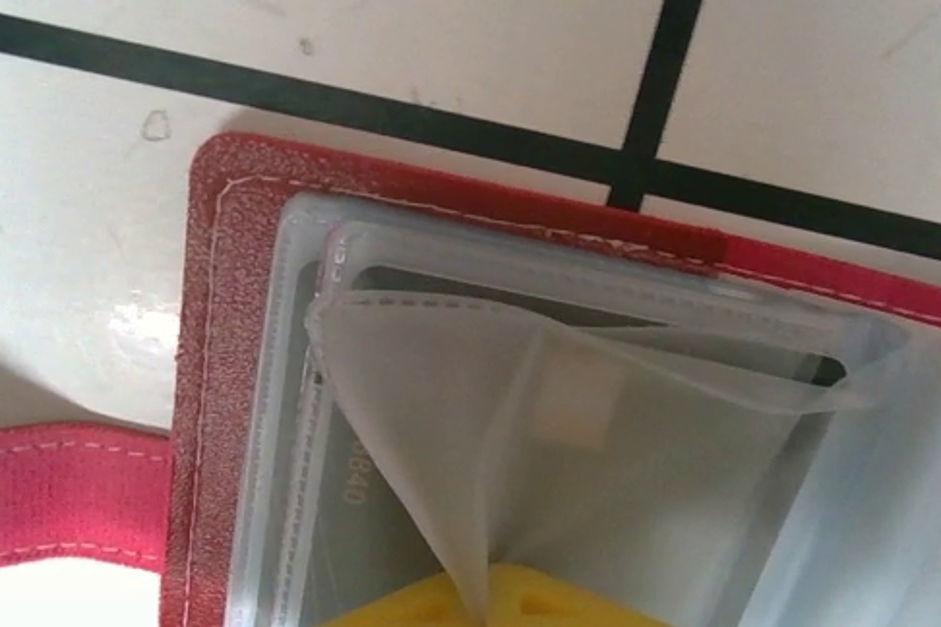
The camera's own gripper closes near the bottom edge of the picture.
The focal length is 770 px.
> What's the forward offset of the grey credit card located at (355, 480) from the fingertips along the tool axis?
Roughly 7 millimeters.
> sideways offset the grey credit card located at (355, 480) vs gripper
From here, 15 millimeters left.
> How far above or below the gripper's pointing line does the grey credit card located at (355, 480) sit in the in-hand camera?
That's 15 millimeters up, gripper frame.
